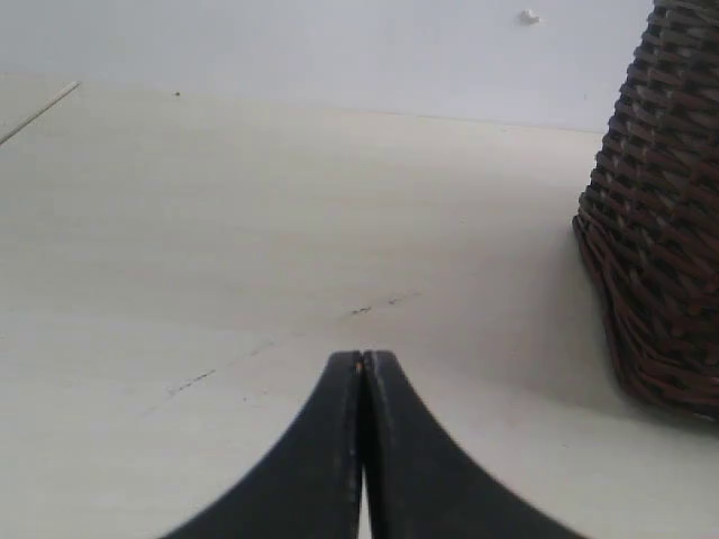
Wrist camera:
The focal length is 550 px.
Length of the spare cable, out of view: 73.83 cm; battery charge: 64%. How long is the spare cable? 73.83 cm
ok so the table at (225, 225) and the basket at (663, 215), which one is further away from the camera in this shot The table.
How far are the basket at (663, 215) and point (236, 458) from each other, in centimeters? 28.4 cm.
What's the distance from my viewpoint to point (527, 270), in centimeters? 43.4 cm.
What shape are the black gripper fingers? They are wedge-shaped, tapering to narrow tips.
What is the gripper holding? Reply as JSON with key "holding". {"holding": null}
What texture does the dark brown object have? Woven, like wicker
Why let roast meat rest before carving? Resting helps the meat keep its juices when it is cut.
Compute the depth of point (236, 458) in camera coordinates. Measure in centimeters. 28.4 cm.
